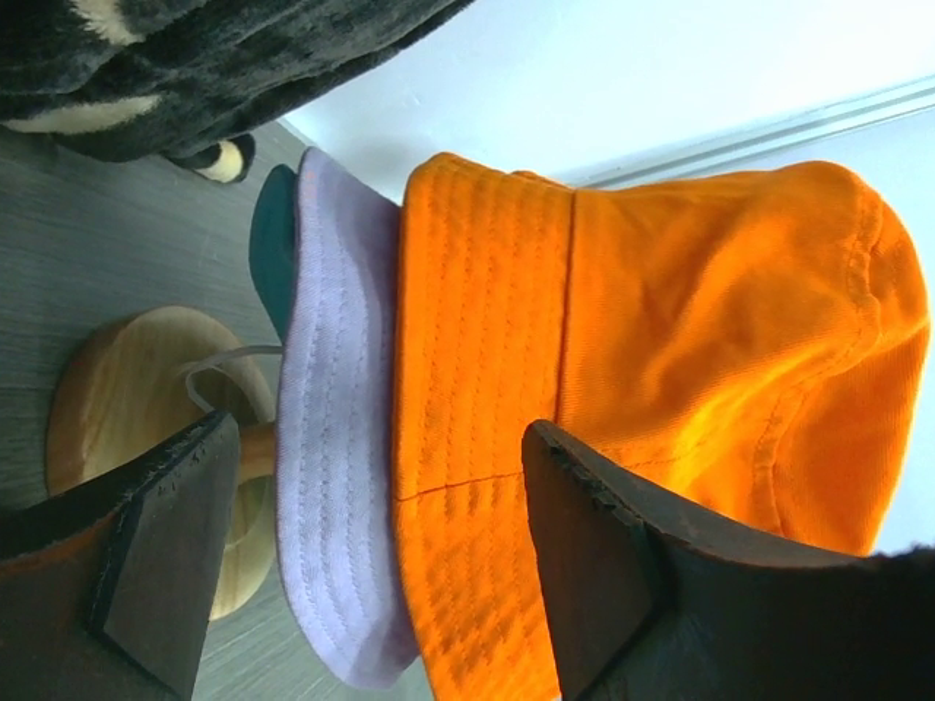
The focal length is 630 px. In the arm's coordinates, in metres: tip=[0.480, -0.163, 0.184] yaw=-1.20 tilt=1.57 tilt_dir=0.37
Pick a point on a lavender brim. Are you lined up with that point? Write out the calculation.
Lavender brim: at (329, 482)
Spot straight below the gripper: (290, 452)
Offset right in the picture ≈ 0.016 m
Offset up in the picture ≈ -0.001 m
Picture right, in the arm's axes = (cos(yaw), sin(yaw)) = (cos(-1.20), sin(-1.20)) = (0.362, -0.932)
Picture up, in the arm's axes = (-sin(yaw), cos(yaw)) = (0.932, 0.362)
Move = offset right × picture right + offset up × picture up = 0.016 × (0.362, -0.932) + (-0.001) × (0.932, 0.362) = (0.005, -0.015) m
Target = tip + move = (0.480, -0.163) + (0.005, -0.015) = (0.485, -0.178) m
Length of the move = √(0.005² + (-0.015)²) = 0.016 m
Lined up (within 0.02 m)? 0.016 < 0.02, so yes
